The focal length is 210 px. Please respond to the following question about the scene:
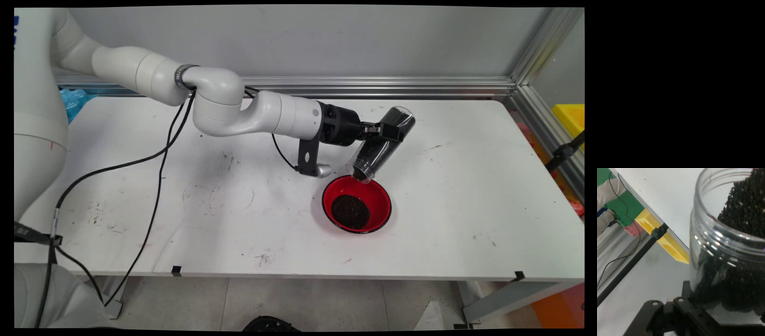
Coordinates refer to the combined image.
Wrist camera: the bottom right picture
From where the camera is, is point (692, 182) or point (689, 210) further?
point (689, 210)

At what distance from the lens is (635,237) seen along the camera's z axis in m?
2.561

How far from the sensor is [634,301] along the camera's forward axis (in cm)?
150.2

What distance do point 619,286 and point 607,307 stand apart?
0.197 m

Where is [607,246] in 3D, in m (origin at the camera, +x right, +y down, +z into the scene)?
(-1.004, -0.070, 2.937)

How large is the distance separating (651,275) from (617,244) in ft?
4.562

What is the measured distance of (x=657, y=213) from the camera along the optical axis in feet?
2.097

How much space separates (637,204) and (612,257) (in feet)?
2.403

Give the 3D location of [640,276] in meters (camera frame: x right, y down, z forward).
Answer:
(-0.322, 0.193, 1.682)

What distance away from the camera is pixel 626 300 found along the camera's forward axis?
157.5cm

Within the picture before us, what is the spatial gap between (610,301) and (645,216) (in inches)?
43.39

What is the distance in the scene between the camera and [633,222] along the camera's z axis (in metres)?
2.256

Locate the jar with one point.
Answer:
(741, 255)

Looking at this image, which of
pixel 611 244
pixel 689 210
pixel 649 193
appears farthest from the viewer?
pixel 611 244

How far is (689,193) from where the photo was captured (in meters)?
0.424

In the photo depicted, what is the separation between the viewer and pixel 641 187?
0.563m

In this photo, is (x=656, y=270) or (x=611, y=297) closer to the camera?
(x=656, y=270)

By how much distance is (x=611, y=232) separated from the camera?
3335 mm
